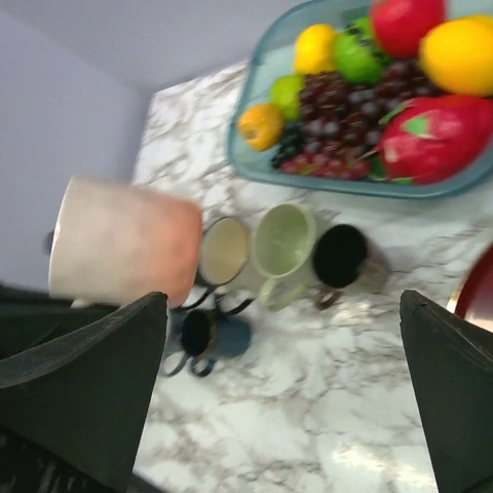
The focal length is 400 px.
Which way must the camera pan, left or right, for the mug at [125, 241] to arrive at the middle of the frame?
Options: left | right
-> left
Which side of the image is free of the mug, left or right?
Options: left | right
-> right
